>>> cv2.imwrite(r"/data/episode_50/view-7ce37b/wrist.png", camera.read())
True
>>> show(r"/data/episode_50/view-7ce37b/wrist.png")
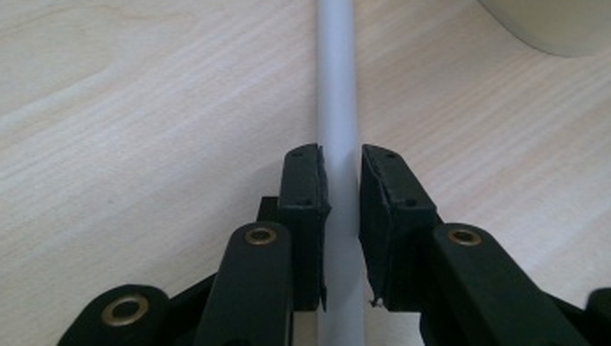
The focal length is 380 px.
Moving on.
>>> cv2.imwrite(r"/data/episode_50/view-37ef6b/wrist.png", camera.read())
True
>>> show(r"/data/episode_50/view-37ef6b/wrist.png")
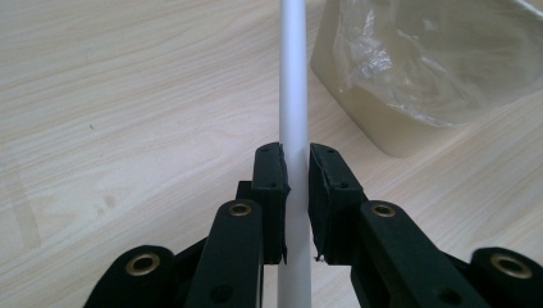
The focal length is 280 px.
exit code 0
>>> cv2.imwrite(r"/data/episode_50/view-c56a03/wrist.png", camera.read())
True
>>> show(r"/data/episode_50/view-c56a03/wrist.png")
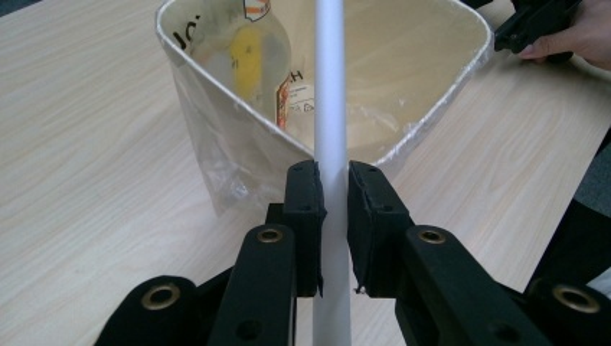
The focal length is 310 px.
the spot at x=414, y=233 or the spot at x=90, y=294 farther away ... the spot at x=90, y=294
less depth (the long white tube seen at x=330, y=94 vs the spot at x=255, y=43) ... the long white tube seen at x=330, y=94
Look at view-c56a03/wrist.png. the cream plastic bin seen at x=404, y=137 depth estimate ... 0.147 m
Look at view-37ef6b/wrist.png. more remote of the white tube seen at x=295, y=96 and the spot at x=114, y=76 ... the spot at x=114, y=76
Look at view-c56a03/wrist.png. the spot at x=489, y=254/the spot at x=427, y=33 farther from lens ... the spot at x=489, y=254
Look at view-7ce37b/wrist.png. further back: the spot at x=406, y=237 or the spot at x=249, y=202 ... the spot at x=249, y=202
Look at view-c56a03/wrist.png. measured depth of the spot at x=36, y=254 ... 0.247 m
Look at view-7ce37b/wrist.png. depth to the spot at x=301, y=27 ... 0.129 m
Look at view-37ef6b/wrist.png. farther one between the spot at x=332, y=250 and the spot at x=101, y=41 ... the spot at x=101, y=41
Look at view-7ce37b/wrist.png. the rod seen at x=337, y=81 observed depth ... 0.099 m
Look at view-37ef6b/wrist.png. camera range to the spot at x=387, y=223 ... 0.068 m
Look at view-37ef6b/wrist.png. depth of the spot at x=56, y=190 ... 0.203 m
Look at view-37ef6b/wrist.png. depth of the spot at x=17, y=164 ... 0.207 m
